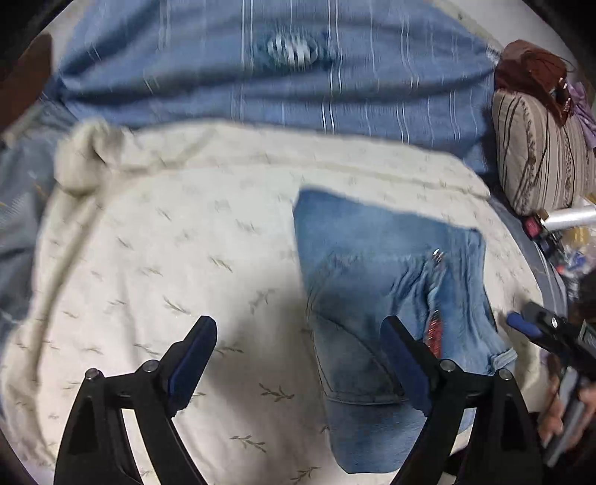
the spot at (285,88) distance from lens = 11.9 inches
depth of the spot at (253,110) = 12.5 inches
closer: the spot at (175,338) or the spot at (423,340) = the spot at (423,340)
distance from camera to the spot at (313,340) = 6.8 inches
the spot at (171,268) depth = 7.5 inches
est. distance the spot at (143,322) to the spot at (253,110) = 13.5 inches
